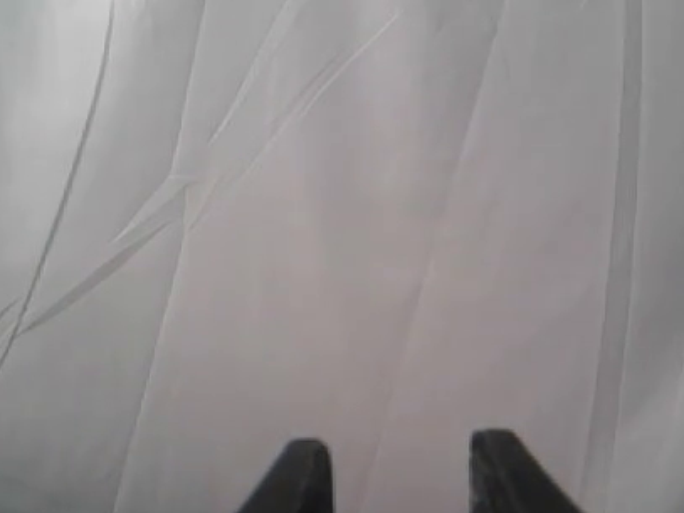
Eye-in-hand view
### Depth reading at the spot at pixel (632, 165), in cm?
79.9 cm.

### Now find how far the spot at pixel (9, 438) is from the spot at pixel (632, 165). Use cm.
71.1 cm.

### What depth does the camera see the spot at pixel (9, 438) at, in cm?
91.8 cm.

